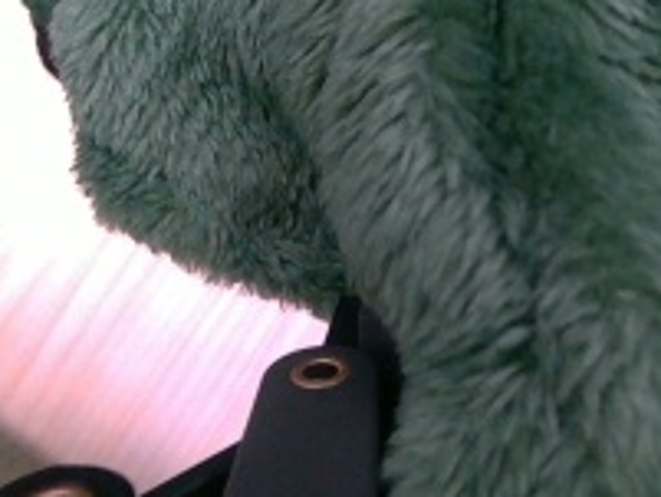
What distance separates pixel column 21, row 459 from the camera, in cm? Somewhere near 27.6 centimetres.
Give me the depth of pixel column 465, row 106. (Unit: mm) Approximately 65 millimetres.
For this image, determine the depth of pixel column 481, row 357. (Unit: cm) I'd say 6.4 centimetres.
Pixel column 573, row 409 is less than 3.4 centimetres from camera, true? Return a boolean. false
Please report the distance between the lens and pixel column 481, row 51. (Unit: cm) 6.5 centimetres or so.
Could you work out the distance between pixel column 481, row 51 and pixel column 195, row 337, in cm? Roughly 23.8 centimetres.
